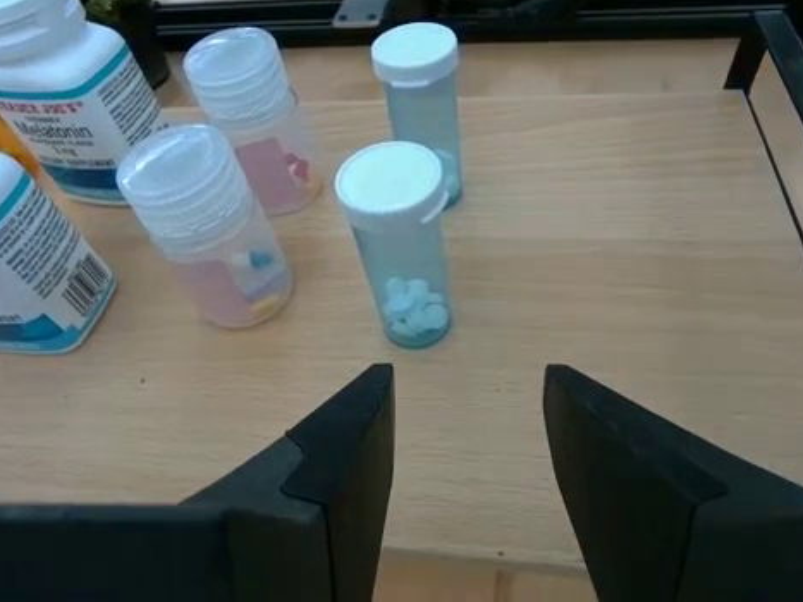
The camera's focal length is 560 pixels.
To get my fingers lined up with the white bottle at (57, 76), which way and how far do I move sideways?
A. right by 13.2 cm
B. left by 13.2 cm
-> B. left by 13.2 cm
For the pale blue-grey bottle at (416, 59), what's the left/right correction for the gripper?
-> Left by 1.0 cm.
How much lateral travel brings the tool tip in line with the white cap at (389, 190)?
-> Left by 1.6 cm.
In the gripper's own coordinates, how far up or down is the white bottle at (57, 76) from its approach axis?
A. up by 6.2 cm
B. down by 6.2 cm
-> A. up by 6.2 cm
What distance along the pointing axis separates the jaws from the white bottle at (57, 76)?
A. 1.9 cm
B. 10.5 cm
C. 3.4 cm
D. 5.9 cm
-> B. 10.5 cm
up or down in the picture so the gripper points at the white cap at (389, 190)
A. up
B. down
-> A. up
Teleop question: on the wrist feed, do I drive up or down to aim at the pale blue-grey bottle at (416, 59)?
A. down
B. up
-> B. up
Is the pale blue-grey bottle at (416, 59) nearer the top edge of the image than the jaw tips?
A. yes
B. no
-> A. yes
